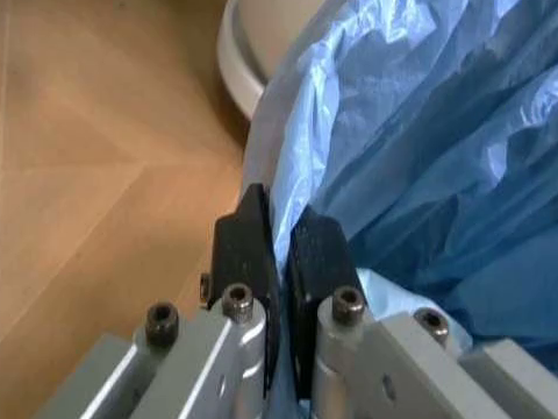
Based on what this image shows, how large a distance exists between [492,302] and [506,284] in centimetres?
1.1

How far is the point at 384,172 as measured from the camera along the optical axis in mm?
201

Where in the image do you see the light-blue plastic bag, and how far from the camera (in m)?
(452, 160), 0.201 m

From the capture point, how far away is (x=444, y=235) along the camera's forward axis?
224 mm

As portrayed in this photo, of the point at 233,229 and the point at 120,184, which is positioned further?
the point at 120,184

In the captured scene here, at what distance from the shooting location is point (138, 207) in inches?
20.80

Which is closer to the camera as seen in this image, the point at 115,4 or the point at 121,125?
the point at 121,125

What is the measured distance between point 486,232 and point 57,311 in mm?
434

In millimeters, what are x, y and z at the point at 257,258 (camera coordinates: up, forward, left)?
(-10, 99, 6)

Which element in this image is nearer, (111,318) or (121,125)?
(111,318)

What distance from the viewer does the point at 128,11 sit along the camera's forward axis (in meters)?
0.739

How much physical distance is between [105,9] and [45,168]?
0.333 m

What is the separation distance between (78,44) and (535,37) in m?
0.687

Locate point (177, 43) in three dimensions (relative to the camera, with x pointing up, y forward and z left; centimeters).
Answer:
(25.2, 74.1, 20.7)

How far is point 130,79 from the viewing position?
645mm

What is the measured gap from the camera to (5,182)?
46.8cm

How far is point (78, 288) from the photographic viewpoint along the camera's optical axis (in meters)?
0.441

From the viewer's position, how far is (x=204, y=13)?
82.7 cm
